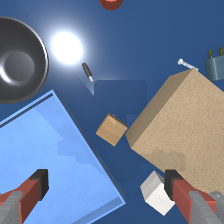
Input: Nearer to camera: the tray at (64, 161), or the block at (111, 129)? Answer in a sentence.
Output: Of the tray at (64, 161) and the block at (111, 129), the shallower in depth is the block.
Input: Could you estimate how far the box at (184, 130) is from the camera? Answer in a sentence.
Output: The photo places the box at (184, 130) at a depth of 21cm.
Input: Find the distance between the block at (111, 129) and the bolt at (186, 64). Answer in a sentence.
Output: The estimated distance from the bolt at (186, 64) to the block at (111, 129) is 18cm.
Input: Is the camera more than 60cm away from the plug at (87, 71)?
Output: No
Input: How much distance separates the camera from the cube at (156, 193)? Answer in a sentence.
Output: Along the camera's viewing axis, the cube at (156, 193) is 26cm out.
